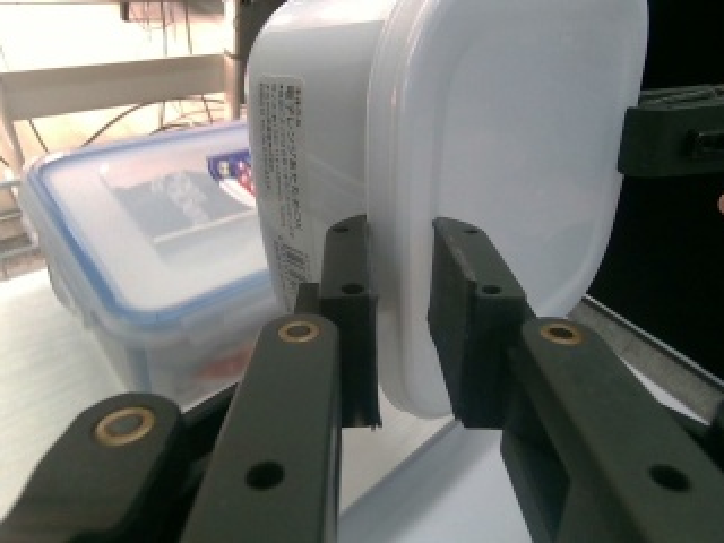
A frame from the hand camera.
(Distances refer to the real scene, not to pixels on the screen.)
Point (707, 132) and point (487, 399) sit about 139 mm from each other.
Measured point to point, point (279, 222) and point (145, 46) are 2067 mm apart.
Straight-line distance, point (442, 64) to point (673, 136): 106 mm.
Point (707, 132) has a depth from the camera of 162 mm.
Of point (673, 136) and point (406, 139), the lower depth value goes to point (406, 139).
